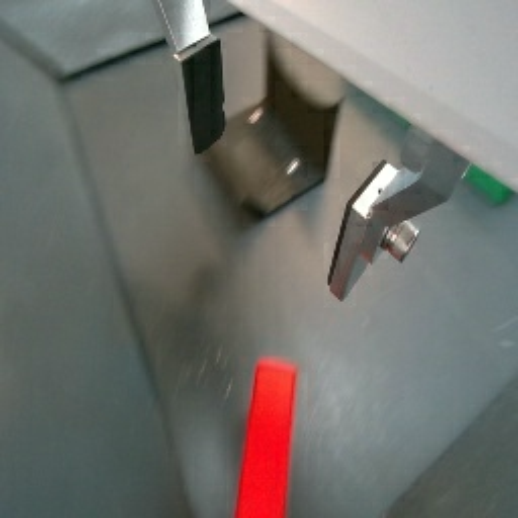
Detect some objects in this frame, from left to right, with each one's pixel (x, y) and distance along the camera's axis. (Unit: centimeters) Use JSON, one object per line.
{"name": "red plastic handle", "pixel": [264, 484], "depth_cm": 15.9}
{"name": "green plastic object", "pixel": [480, 179], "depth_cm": 33.0}

